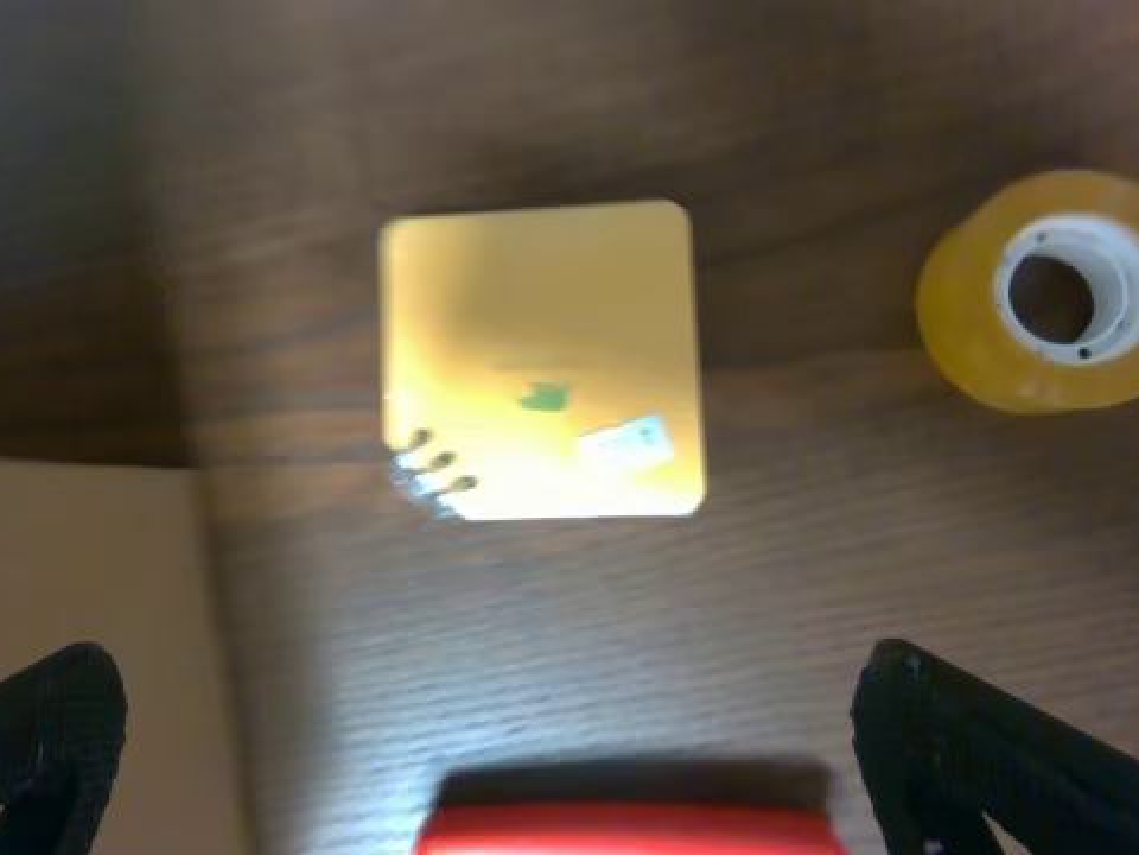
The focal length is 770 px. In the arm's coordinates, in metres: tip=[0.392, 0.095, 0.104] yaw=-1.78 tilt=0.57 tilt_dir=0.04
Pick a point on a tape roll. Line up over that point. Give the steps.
Tape roll: pixel (1087, 222)
Going straight down, the gripper lands at: (544, 604)
Gap right in the image ~ 0.128 m
Gap up in the image ~ 0.092 m
Image right, in the arm's axes = (cos(yaw), sin(yaw)) = (cos(-1.78), sin(-1.78)) = (-0.208, -0.978)
Image up, in the arm's axes = (-sin(yaw), cos(yaw)) = (0.978, -0.208)
Move = gap right * image right + gap up * image up = 0.128 * (-0.208, -0.978) + 0.092 * (0.978, -0.208) = (0.063, -0.144) m
Target = tip + move = (0.392, 0.095) + (0.063, -0.144) = (0.455, -0.049) m
Length of the move = sqrt(0.063**2 + (-0.144)**2) = 0.157 m
Lined up before moving (within 0.02 m)? 0.157 >= 0.02, so no
